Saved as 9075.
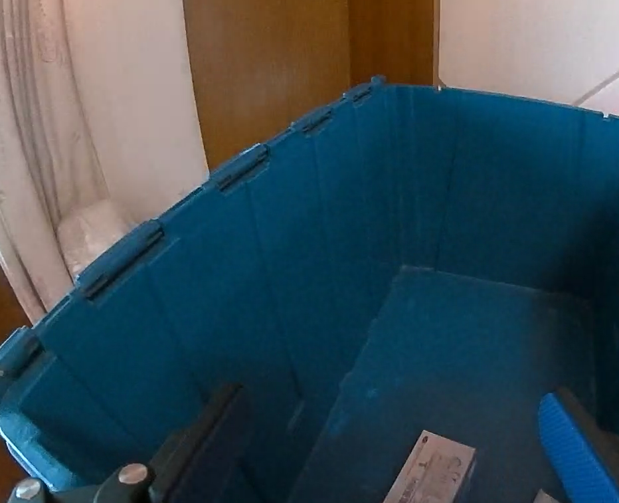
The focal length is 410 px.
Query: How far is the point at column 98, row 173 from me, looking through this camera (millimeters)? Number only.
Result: 1152
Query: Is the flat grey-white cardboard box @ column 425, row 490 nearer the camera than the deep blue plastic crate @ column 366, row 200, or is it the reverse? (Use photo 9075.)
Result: flat grey-white cardboard box
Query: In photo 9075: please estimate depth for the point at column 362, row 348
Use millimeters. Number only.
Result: 521
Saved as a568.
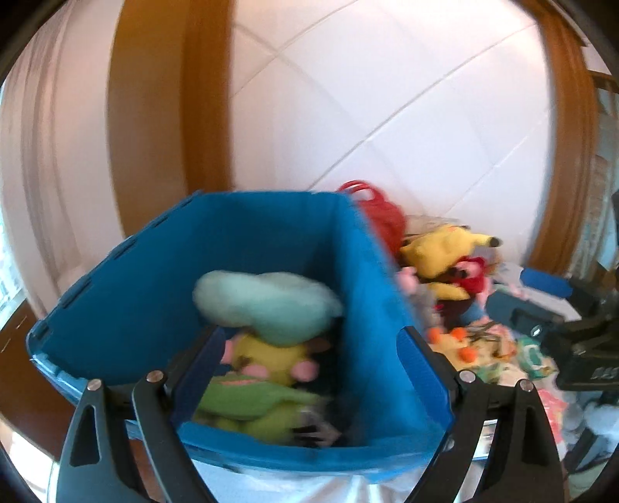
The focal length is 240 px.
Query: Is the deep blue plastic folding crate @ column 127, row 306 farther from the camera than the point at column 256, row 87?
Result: No
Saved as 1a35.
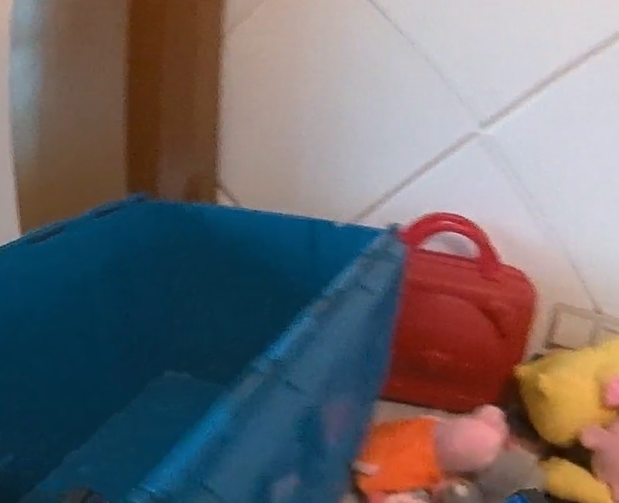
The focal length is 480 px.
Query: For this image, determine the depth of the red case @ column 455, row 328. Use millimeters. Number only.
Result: 646
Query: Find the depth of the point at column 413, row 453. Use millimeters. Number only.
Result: 501
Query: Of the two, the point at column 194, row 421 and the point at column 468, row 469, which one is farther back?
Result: point at column 194, row 421
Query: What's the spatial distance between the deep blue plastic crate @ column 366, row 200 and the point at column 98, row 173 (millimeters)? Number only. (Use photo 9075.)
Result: 1014
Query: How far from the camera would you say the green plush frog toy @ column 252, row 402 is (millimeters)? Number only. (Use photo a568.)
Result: 247
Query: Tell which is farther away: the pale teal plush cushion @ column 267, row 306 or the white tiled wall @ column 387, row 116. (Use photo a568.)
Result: white tiled wall
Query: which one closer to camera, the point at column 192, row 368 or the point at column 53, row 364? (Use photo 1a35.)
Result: point at column 53, row 364
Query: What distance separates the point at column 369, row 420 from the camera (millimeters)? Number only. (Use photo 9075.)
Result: 431
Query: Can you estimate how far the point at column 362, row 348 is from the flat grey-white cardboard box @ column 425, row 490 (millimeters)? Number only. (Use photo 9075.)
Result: 216
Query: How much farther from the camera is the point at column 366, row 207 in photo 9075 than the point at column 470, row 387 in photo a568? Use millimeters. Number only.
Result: 424
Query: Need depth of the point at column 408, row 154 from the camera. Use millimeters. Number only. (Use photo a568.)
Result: 714
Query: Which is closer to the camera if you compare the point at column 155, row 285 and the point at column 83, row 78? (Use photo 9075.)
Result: point at column 155, row 285
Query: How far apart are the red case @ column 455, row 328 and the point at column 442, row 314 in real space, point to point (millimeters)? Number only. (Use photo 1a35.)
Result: 27
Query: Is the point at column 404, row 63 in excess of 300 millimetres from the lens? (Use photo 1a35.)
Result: Yes
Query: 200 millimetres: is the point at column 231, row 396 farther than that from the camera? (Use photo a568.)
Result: Yes
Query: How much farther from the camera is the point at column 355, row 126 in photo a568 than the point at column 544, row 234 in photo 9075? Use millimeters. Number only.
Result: 146
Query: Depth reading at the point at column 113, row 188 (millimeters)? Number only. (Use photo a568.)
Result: 562
